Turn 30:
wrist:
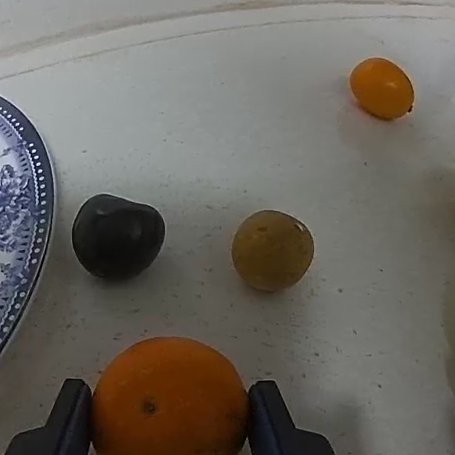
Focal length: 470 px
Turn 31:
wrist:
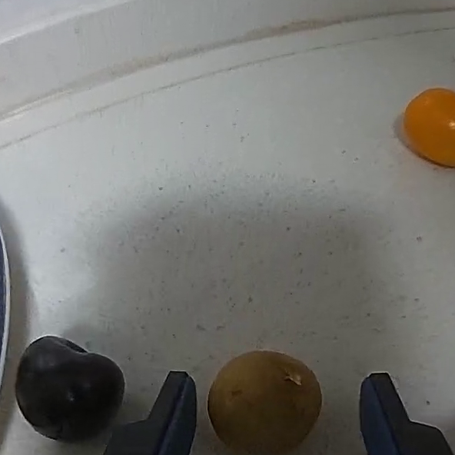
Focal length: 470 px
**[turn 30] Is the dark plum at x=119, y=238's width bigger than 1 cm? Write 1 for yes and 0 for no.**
1

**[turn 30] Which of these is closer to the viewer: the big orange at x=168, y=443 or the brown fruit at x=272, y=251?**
the big orange

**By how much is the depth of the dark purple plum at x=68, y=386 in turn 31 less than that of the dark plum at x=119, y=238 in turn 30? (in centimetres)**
4.2 cm

